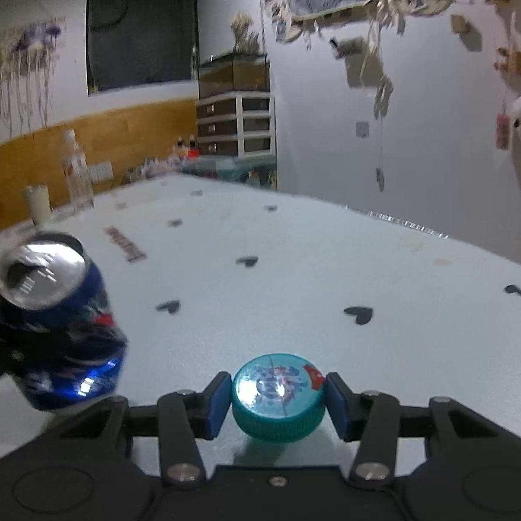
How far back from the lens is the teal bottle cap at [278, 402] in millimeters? 123 millimeters.
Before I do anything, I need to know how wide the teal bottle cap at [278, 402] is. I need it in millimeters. 38 millimeters.
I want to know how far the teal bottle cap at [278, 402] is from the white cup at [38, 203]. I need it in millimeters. 906 millimeters.
